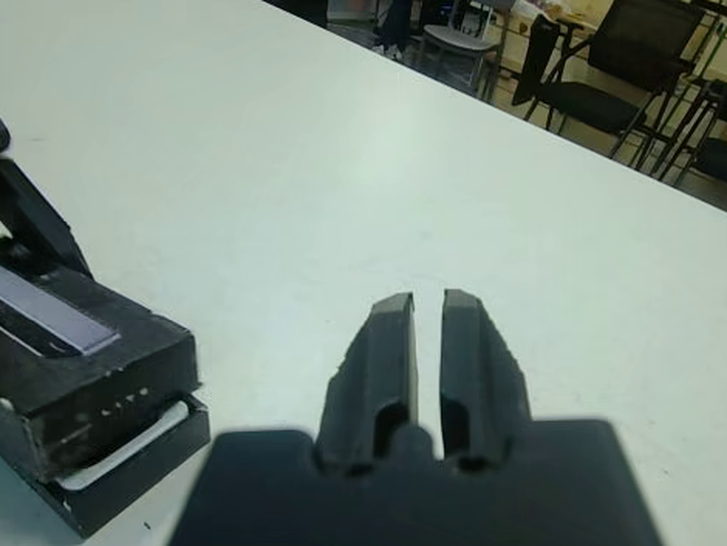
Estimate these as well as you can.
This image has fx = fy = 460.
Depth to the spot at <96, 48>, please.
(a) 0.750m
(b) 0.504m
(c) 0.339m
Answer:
b
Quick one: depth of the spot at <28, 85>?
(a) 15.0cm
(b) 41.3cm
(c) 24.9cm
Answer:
b
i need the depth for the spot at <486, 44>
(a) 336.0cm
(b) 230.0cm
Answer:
b
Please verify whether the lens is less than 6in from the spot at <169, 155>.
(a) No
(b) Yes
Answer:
a
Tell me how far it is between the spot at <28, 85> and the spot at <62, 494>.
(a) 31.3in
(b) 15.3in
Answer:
b
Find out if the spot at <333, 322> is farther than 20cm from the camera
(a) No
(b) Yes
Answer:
b
